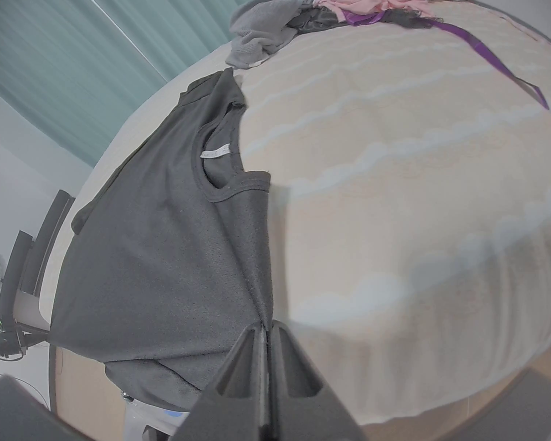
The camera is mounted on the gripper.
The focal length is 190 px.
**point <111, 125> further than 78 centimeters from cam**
Yes.

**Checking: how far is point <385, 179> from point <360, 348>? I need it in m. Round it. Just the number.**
0.09

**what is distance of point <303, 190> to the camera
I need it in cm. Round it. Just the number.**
12

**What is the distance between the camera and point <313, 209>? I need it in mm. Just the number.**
114

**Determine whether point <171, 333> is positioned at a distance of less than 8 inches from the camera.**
Yes.

